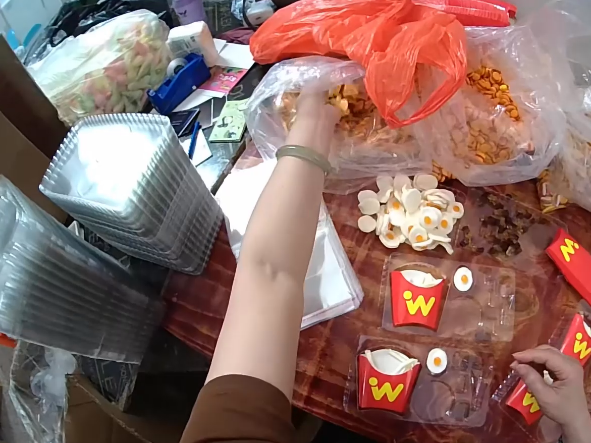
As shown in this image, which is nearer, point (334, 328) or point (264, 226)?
point (264, 226)

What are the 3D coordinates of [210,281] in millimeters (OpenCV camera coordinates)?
(-142, 93, 486)

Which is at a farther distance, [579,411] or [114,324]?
[114,324]

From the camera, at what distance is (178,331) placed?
464mm

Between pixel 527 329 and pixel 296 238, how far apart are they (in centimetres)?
36.7

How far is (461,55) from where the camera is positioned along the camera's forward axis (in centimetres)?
29.8

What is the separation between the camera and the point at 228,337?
0.250m

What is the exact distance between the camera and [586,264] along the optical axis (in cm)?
32.7

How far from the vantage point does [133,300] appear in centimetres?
37.9

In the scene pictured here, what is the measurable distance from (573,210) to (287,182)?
19.91 inches

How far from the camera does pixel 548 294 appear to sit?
14.13 inches

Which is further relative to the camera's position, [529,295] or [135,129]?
[529,295]

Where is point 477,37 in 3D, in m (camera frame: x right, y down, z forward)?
(0.223, -0.262, 0.312)

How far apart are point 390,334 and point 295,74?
376 mm

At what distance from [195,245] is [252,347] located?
24.5 centimetres

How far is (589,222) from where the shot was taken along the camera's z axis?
377mm

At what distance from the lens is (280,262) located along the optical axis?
0.312 m

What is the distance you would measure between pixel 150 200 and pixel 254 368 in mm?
212

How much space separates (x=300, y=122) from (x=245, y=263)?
0.197 metres

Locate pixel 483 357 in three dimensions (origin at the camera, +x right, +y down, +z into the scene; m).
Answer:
(0.260, 0.195, 0.350)

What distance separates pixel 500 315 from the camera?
359 millimetres
